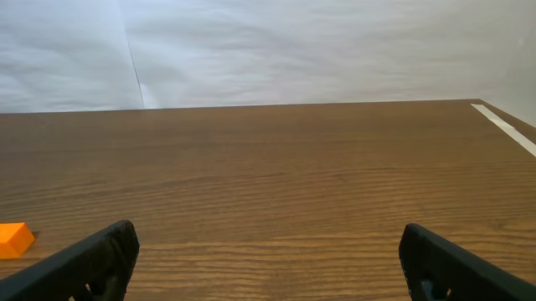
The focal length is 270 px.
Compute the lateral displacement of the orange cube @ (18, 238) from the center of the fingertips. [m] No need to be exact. Best guess: 0.27 metres to the left.
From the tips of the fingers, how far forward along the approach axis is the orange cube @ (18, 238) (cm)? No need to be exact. Still 11 centimetres.
